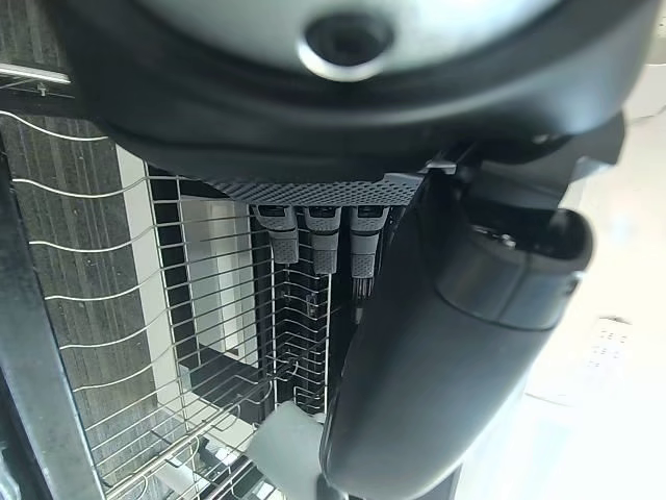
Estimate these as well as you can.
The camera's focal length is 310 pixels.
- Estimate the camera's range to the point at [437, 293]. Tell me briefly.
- Around 49 mm.
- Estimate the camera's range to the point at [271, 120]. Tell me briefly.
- Around 48 mm.
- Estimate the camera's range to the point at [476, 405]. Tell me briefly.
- Around 56 mm.
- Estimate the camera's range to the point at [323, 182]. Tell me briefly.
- Around 63 mm.
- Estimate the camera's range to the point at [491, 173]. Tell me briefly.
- Around 52 mm.
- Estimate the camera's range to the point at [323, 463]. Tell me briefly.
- Around 74 mm.
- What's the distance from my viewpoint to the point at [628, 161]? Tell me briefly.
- 612 mm, roughly.
